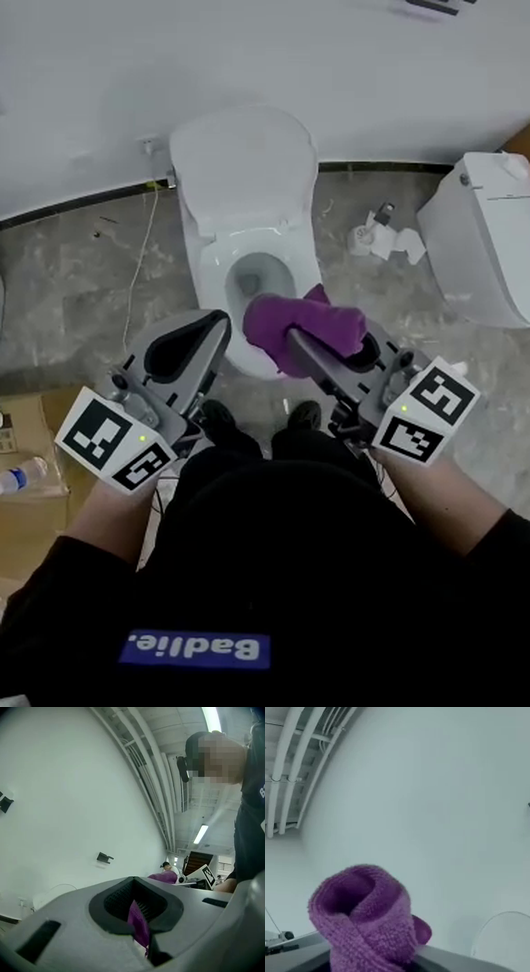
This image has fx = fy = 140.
depth of pixel (417, 788): 87.1 cm
sensor-to-pixel (383, 846) distance: 102.3 cm
pixel (269, 815) vs pixel (424, 883) nearer: Pixel (424, 883)
